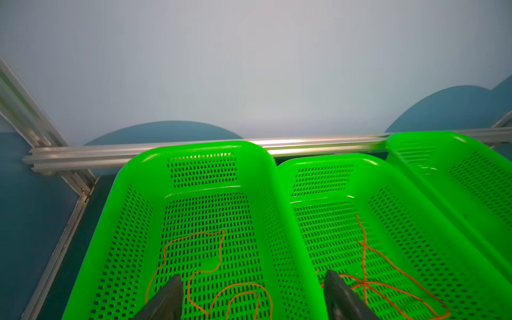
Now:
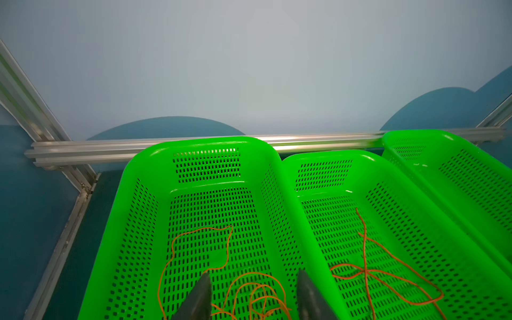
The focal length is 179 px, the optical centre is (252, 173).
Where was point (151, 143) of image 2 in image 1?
[147, 148]
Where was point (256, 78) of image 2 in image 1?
[251, 81]
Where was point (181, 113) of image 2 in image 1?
[176, 117]
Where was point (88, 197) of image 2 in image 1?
[86, 201]
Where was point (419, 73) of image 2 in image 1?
[426, 71]
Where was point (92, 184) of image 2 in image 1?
[91, 188]
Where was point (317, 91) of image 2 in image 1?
[316, 93]
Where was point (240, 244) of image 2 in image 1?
[233, 251]
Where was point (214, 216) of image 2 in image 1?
[208, 222]
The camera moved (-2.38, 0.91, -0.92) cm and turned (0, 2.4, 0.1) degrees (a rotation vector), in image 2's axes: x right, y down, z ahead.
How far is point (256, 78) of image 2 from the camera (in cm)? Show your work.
Match in image 1: (251, 81)
Lens distortion: small, but non-square pixels can throw off triangulation
Estimated depth ~ 34.8 cm
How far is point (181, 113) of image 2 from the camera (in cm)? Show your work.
Match in image 1: (176, 117)
Lens distortion: small
Corrected for the turn = (176, 117) rotated by (0, -2.4, -0.1) degrees = (167, 116)
Shift in x = 167 - 181 = -14 px
Pixels from centre = 167 - 252 = -85 px
Depth = (focal length * move right - pixels from centre * move ahead) / shift = (179 * (-2.38) - (-85) * (-0.92)) / (-14) = (-426.02 - 78.2) / (-14) = -504.22 / (-14) = 36.0 cm
